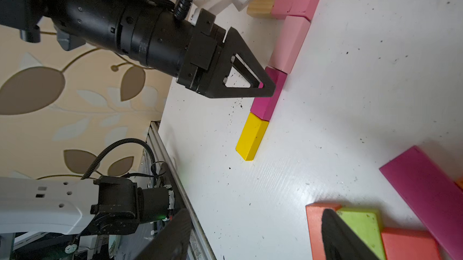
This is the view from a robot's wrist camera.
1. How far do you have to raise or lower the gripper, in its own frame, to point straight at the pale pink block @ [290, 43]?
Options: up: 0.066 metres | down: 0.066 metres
up: 0.066 metres
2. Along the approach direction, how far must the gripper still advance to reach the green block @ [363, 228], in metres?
0.026 metres
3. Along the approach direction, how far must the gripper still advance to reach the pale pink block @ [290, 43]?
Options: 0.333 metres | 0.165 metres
0.165 metres
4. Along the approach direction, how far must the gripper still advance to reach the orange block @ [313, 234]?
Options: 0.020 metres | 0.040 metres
0.040 metres
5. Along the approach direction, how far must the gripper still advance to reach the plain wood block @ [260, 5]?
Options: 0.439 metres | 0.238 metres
0.238 metres
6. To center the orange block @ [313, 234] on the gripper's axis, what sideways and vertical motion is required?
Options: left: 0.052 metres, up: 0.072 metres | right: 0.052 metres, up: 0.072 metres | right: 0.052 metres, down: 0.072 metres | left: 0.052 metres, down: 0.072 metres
right: 0.052 metres, down: 0.072 metres
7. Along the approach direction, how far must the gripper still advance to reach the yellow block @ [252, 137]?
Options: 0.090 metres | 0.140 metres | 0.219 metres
0.140 metres
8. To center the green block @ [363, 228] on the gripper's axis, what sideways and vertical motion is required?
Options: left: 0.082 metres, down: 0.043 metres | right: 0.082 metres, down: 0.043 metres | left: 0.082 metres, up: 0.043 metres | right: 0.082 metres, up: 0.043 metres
right: 0.082 metres, down: 0.043 metres
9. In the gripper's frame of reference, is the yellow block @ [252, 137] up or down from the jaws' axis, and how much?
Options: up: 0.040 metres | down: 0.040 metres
down: 0.040 metres
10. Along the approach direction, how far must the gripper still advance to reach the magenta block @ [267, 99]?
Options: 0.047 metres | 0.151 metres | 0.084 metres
0.151 metres
